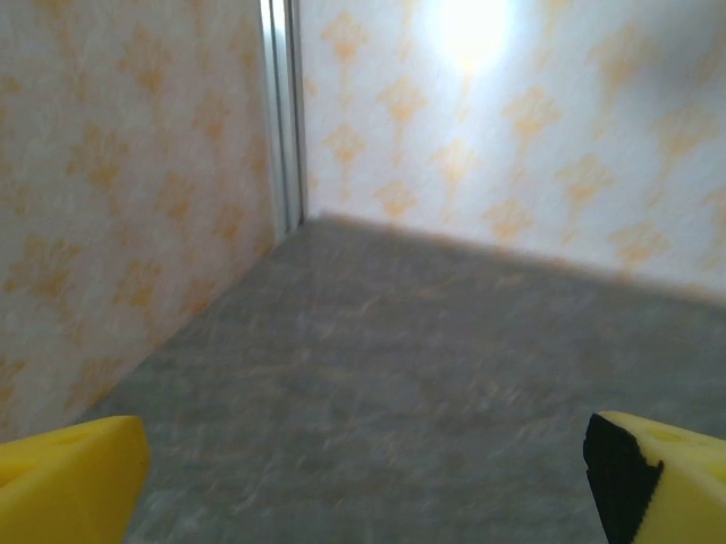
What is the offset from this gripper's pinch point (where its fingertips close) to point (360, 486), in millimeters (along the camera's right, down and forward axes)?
(1, 106, 199)

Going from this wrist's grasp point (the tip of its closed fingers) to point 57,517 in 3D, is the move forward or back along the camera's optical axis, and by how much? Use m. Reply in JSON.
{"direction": "back", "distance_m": 0.023}

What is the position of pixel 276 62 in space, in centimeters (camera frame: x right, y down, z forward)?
(-9.7, -25.0, 52.7)

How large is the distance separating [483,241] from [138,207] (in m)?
0.40

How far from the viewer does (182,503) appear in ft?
0.92

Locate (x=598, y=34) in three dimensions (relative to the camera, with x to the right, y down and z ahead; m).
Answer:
(0.229, -0.227, 0.421)

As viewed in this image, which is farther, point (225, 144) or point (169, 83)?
point (225, 144)

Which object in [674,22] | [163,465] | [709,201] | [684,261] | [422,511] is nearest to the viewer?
[422,511]

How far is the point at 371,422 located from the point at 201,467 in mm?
124

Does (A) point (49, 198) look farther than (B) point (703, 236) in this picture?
No

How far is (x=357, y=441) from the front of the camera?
321mm

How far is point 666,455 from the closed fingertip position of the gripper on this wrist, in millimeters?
54

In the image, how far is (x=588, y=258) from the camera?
0.53 metres

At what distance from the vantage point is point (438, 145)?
0.53 m

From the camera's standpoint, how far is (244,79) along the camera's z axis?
504mm

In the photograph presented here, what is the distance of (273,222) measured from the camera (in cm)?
62.9

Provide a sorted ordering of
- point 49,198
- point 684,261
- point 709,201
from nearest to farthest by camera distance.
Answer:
point 49,198
point 709,201
point 684,261

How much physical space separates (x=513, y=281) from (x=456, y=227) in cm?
11.3

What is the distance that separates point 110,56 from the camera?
1.133 feet

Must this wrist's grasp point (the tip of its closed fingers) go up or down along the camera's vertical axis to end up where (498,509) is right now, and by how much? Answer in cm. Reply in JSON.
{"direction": "down", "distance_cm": 11.5}

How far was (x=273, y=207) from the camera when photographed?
2.025 feet

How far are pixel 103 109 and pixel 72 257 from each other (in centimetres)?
12.0

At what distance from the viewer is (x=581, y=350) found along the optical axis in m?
0.40

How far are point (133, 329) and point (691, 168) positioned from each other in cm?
57.3

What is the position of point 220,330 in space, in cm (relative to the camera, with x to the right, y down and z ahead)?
(-13.0, 5.4, 42.3)

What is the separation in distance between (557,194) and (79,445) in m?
0.52

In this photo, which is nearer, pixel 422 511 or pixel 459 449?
pixel 422 511
